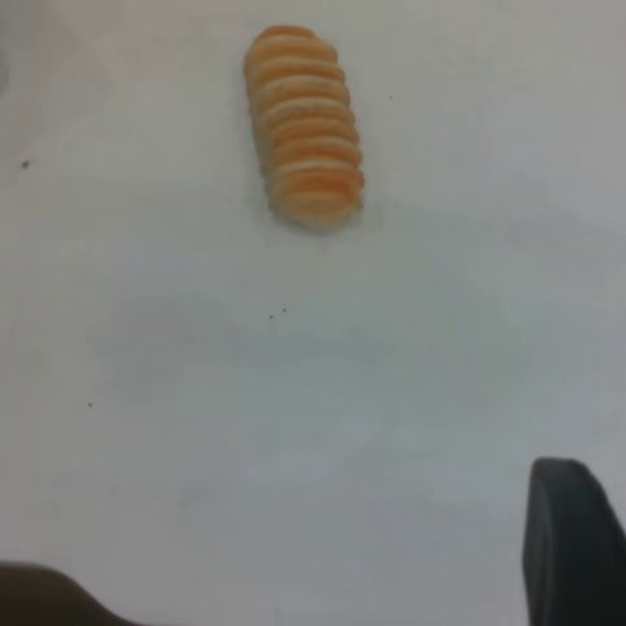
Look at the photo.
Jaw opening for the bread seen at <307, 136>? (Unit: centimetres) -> 6.3 cm
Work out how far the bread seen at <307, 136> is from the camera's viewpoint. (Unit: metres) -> 0.480 m
